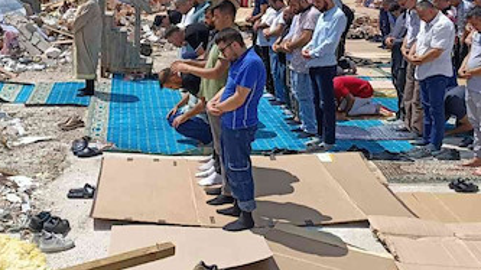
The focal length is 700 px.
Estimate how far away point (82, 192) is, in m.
6.912
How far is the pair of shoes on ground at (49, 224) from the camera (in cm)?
606.6
